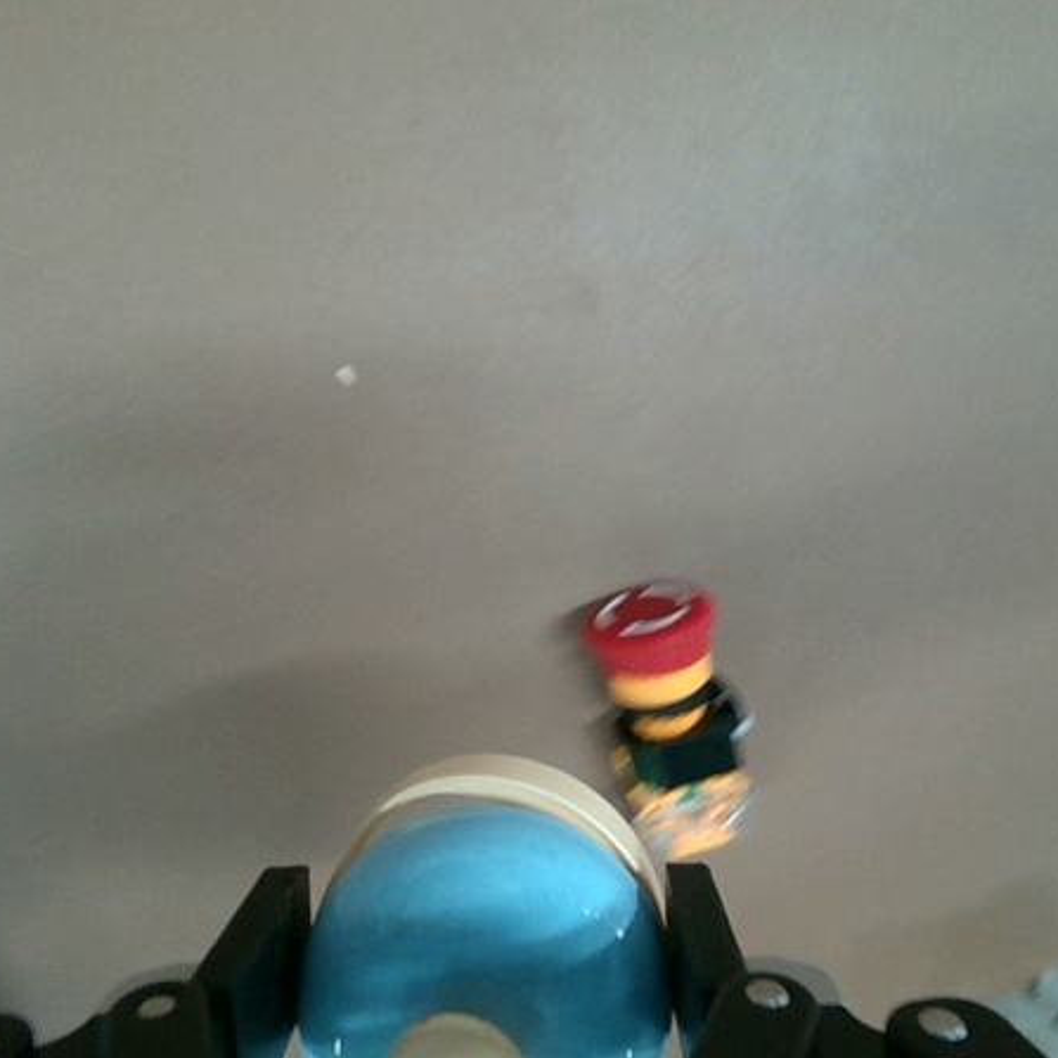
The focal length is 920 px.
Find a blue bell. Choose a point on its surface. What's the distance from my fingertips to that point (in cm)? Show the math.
Where the fingertips would meet: at (484, 903), depth ~ 16.4 cm
Blue bell: at (484, 1004), depth ~ 12.4 cm
Forward = object depth - fingertip depth = 12.4 - 16.4 = -4.0 cm
Right of the fingertips ~ 0.3 cm
Down from the fingertips ~ -0.1 cm
Total distance = sqrt(forward**2 + right**2 + down**2) = sqrt((-4.0)**2 + 0.3**2 + (-0.1)**2) = 4.0 cm
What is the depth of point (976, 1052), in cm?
9.8
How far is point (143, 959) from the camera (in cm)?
29.4
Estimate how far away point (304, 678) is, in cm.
27.8
